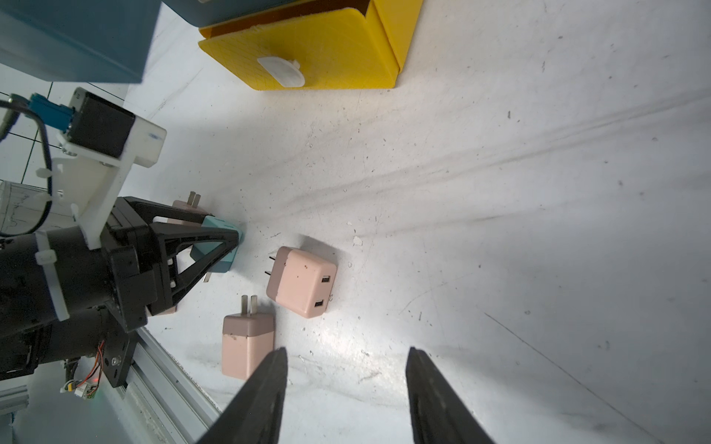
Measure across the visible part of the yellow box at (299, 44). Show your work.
True span ≈ 18.1 cm
Opposite edges: (199, 46), (410, 43)
Apparent span = √((410 − 199)² + (46 − 43)²) = 211 px
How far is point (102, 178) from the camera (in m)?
0.17
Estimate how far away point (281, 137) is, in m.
0.26
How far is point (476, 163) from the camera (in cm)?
16.3
